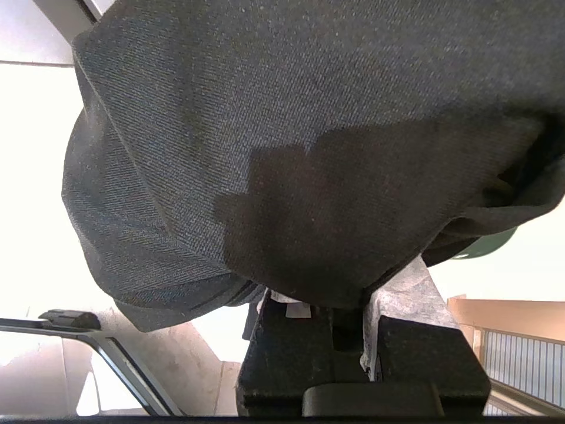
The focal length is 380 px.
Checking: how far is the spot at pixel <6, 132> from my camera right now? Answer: Its depth is about 703 millimeters.
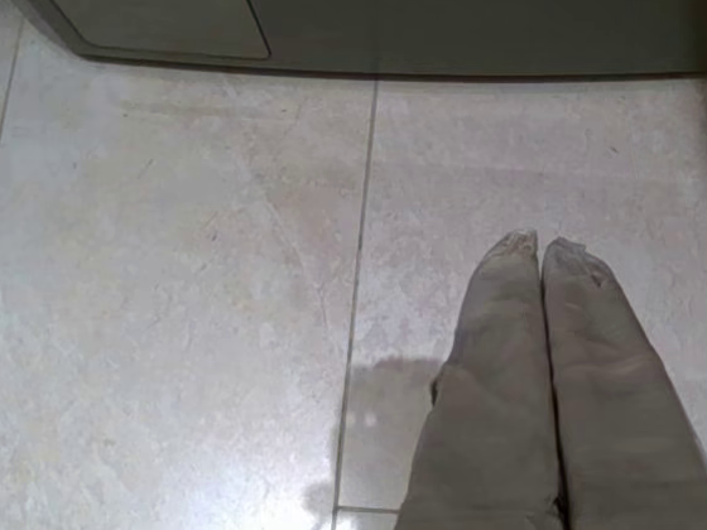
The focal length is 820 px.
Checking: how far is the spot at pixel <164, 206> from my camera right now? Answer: Its depth is about 758 millimeters.
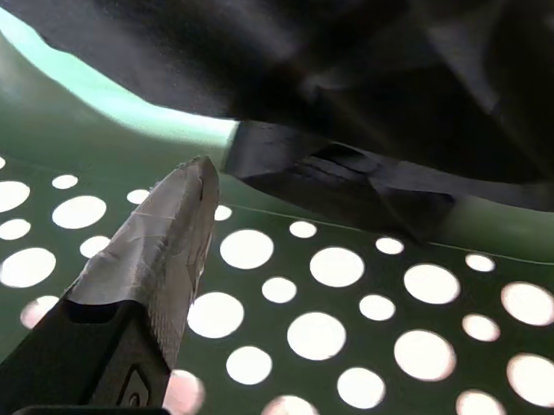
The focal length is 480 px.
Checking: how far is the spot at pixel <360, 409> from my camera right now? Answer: Its depth is about 133 millimeters.
